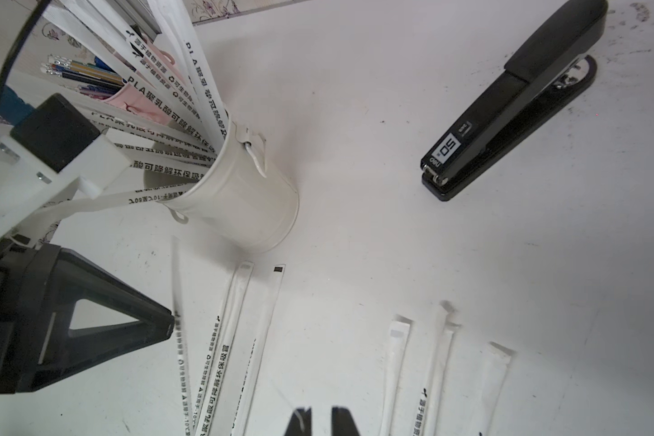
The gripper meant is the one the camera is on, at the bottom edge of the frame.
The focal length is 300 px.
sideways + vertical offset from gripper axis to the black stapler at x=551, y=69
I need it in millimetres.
right by 160 / up by 99
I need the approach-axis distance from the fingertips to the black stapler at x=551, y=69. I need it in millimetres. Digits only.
177
